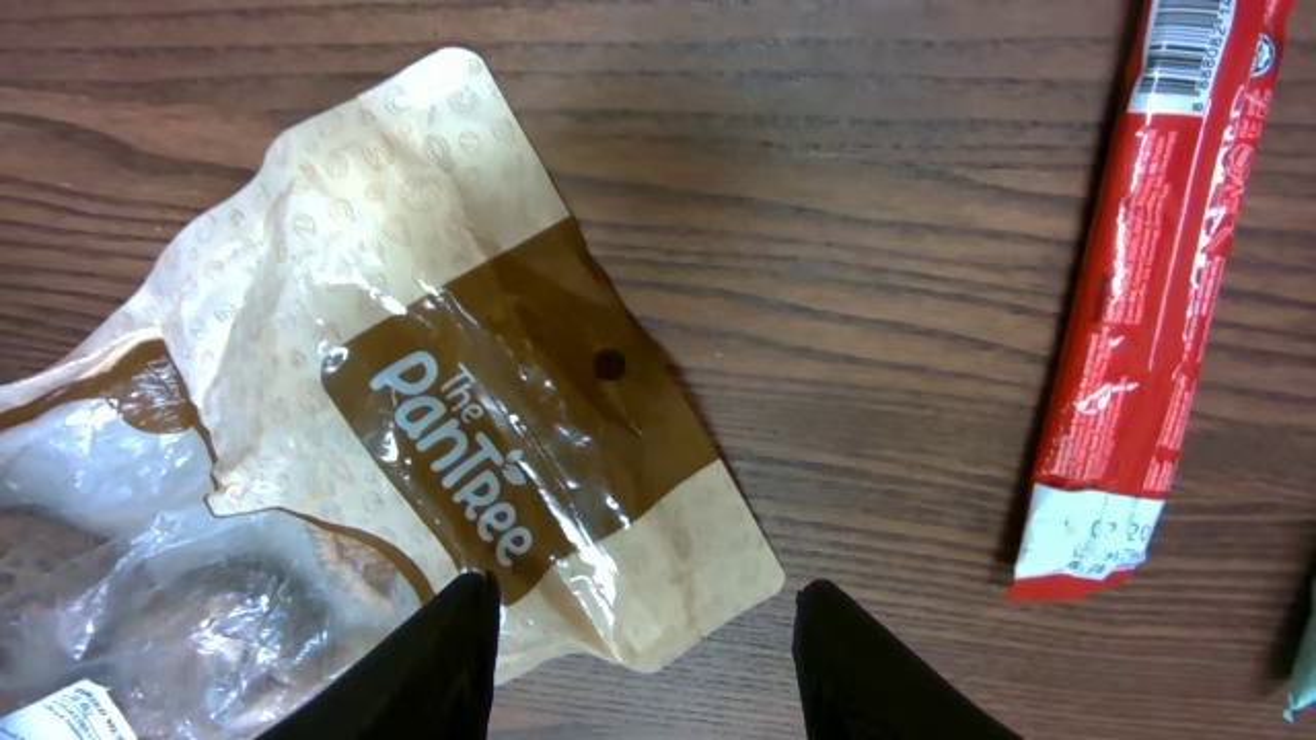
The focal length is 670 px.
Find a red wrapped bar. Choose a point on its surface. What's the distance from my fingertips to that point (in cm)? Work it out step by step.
Where the fingertips would meet: at (650, 612), depth ≈ 9.5 cm
Red wrapped bar: at (1144, 309), depth ≈ 14.2 cm
Ahead = object depth - fingertip depth = 14.2 - 9.5 = 4.7 cm
Right of the fingertips ≈ 10.6 cm
Down from the fingertips ≈ -4.7 cm
Straight-line distance = sqrt(ahead^2 + right^2 + down^2) = sqrt(4.7^2 + 10.6^2 + (-4.7)^2) = 12.5 cm
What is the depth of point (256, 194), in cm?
15.2
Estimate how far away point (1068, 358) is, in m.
0.15
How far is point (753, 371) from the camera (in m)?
0.16
